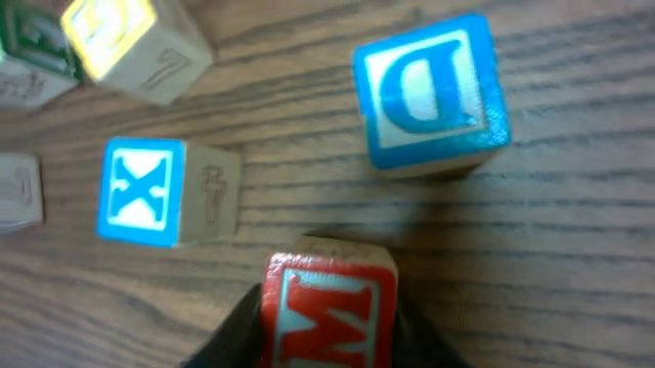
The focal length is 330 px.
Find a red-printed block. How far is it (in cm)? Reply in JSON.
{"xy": [329, 292], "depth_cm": 7.4}
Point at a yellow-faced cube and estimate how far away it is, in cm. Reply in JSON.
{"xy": [144, 51], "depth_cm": 10.2}
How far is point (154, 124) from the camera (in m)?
0.132
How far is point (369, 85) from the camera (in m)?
0.074
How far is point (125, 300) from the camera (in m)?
0.133
